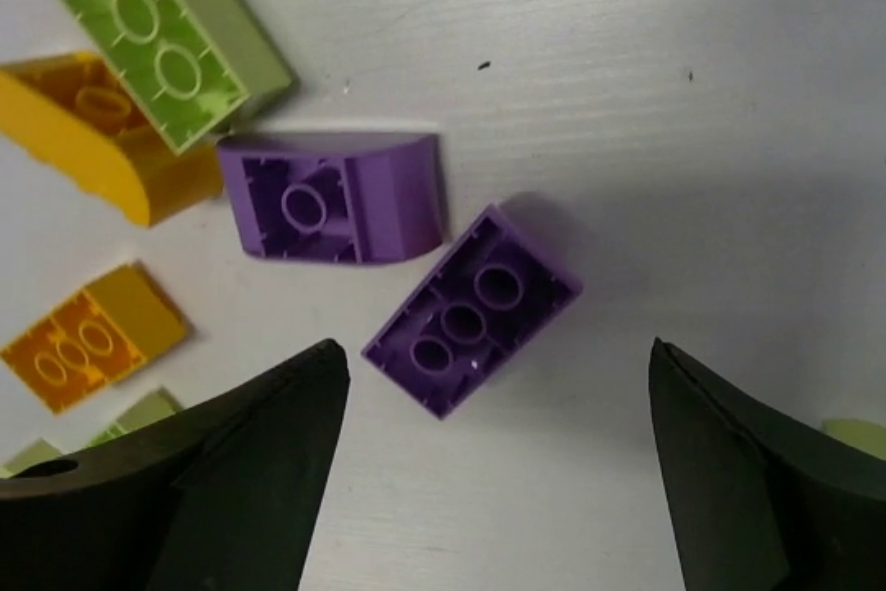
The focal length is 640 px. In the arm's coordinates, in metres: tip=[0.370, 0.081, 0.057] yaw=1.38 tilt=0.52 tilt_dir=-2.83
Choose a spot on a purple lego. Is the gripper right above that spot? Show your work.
Purple lego: pixel (493, 292)
Going straight down, the gripper lands at: (524, 314)
Error right in the image ≈ -0.009 m
Error up in the image ≈ 0.005 m
Image right, in the arm's axes = (cos(yaw), sin(yaw)) = (cos(1.38), sin(1.38)) = (0.190, 0.982)
Image up, in the arm's axes = (-sin(yaw), cos(yaw)) = (-0.982, 0.190)
Move = error right · image right + error up · image up = -0.009 · (0.190, 0.982) + 0.005 · (-0.982, 0.190) = (-0.007, -0.008) m
Target = tip + move = (0.370, 0.081) + (-0.007, -0.008) = (0.363, 0.073) m
Length of the move = √((-0.007)² + (-0.008)²) = 0.011 m
Lined up (within 0.02 m)? 0.011 < 0.02, so yes
